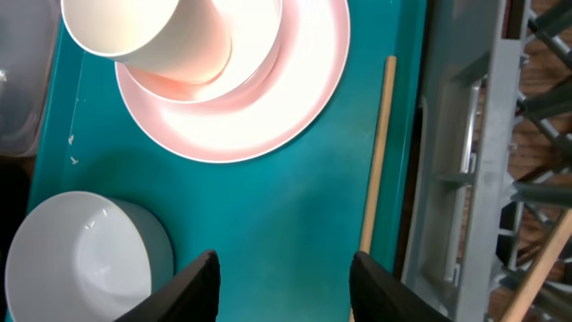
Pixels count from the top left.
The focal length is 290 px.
[request] Should a centred tool travel away from or towards the right side of the frame to grab the chopstick at pixel <375, 152>?
[reply] towards
[request] If air were blown at the chopstick at pixel <375, 152> from the photo's middle outward, which way would the chopstick at pixel <375, 152> be pushed, right or left?
[reply] right
